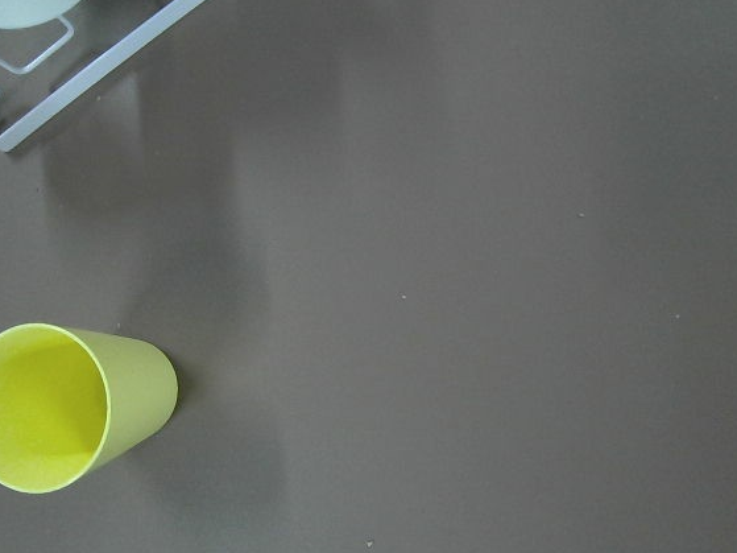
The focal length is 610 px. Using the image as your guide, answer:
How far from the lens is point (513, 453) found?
1.013 ft

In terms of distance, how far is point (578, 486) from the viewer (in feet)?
0.993

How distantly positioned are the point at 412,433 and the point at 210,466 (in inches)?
4.42

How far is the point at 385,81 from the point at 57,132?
0.194m

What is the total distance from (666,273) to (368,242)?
0.151m

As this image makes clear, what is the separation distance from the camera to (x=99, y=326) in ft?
1.143

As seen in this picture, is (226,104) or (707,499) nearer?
(707,499)

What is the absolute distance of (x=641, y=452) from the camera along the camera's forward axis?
0.299 metres

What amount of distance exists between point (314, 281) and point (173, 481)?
5.30 inches

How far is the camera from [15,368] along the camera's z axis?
11.61 inches

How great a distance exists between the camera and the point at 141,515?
33.7cm

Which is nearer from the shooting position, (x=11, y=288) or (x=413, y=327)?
(x=413, y=327)

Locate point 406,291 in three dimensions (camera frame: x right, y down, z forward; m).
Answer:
(0.020, 0.008, 0.323)

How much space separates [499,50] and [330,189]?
114 millimetres

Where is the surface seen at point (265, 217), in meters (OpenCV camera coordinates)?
(-0.056, -0.032, 0.338)

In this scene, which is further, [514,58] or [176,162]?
[176,162]

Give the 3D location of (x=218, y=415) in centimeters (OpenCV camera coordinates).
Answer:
(-8.2, 7.6, 33.4)

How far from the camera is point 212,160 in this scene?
0.345 m

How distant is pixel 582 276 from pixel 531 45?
0.123 meters

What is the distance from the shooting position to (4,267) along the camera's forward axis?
36.0 centimetres

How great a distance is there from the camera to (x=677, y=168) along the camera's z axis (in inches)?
12.08
